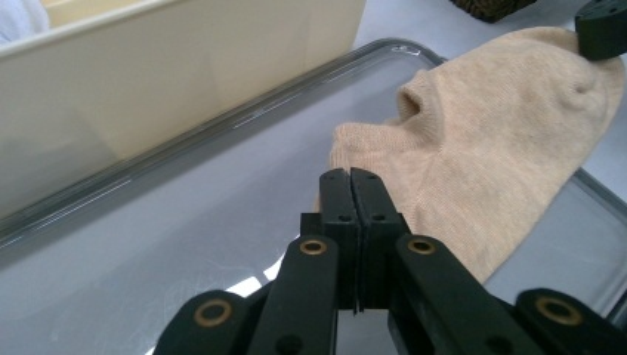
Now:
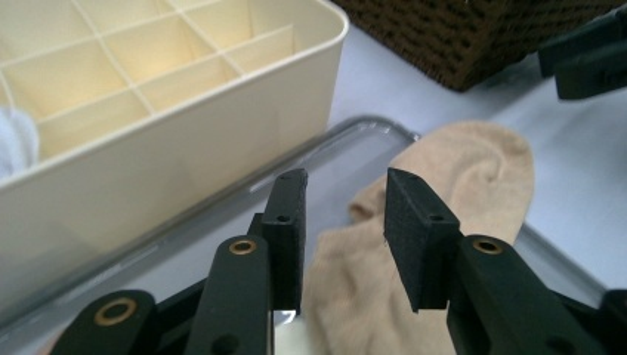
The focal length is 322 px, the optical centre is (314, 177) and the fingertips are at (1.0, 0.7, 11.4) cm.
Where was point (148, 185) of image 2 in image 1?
[171, 82]
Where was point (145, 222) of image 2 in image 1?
[165, 130]
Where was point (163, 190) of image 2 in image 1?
[186, 91]
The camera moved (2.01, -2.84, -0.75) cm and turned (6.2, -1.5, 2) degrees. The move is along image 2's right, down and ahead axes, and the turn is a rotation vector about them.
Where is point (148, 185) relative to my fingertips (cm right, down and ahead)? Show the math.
Same point in image 1: (171, 82)
Lens distortion: small
Corrected for the turn = (171, 82) rotated by (-6.2, 1.5, -2) degrees = (182, 124)
Shift in y = 124 - 185 = -61 px
Pixels from centre = 124 - 177 = -53 px
Depth = (focal length * move down - pixels from centre * move ahead) / shift = (322 * (-2.84) - (-53) * (-0.75)) / (-61) = (-914.48 - 39.75) / (-61) = -954.23 / (-61) = 15.6 cm
Right of the camera = (x - centre x) * depth / focal length = (148 - 314) * 15.6 / 322 = -8.0 cm
Down from the camera = (y - centre y) * depth / focal length = (185 - 177) * 15.6 / 322 = 0.4 cm
From the fingertips = (right, down, depth) - fingertips = (-8.0, 0.4, 15.6) - (1.0, 0.7, 11.4) = (-9.0, -0.3, 4.2) cm
Between the fingers? no
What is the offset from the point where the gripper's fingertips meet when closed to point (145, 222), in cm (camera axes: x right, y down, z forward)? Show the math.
Same point in image 1: (165, 130)
Lens distortion: small
Corrected for the turn = (165, 130) rotated by (-6.2, 1.5, -2) degrees = (175, 170)
Shift in y = 170 - 222 = -52 px
Pixels from centre = 170 - 177 = -7 px
Depth = (focal length * move down - pixels from centre * move ahead) / shift = (322 * (-2.84) - (-7) * (-0.75)) / (-52) = (-914.48 - 5.25) / (-52) = -919.73 / (-52) = 17.7 cm
Right of the camera = (x - centre x) * depth / focal length = (145 - 314) * 17.7 / 322 = -9.3 cm
Down from the camera = (y - centre y) * depth / focal length = (222 - 177) * 17.7 / 322 = 2.5 cm
From the fingertips = (right, down, depth) - fingertips = (-9.3, 2.5, 17.7) - (1.0, 0.7, 11.4) = (-10.3, 1.8, 6.3) cm
Between the fingers? no
